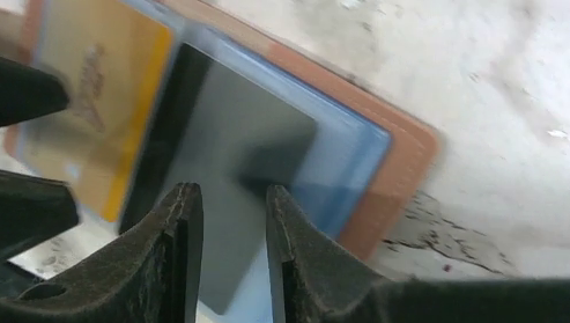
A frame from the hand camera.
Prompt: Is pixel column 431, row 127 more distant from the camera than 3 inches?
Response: Yes

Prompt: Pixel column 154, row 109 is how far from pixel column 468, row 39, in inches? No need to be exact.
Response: Roughly 4 inches.

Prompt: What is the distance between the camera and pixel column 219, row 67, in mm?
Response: Approximately 162 millimeters.

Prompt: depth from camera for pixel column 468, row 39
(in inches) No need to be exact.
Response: 5 inches or so.

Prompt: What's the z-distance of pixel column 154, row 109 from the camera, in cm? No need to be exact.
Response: About 17 centimeters from the camera.

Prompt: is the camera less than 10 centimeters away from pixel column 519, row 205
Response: No

